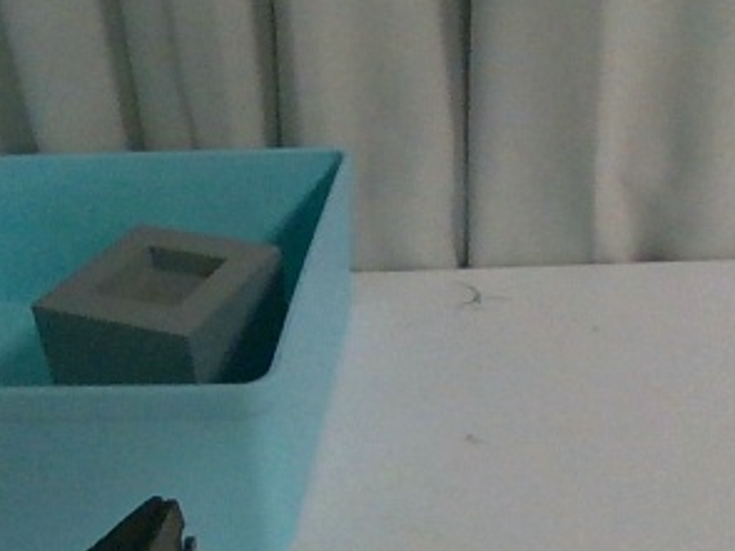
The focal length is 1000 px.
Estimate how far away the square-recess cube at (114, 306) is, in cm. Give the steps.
Physical size ≈ 10.7 cm
Opposite edges: (33, 306), (257, 306)
Apparent size = 257 − 33 = 224 px
Distance from the camera = focal length × physical size / apparent size = 1000 × 10.7 / 224 = 47.8 cm
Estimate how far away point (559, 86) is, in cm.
59.0
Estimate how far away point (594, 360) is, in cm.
58.1
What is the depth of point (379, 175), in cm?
62.8
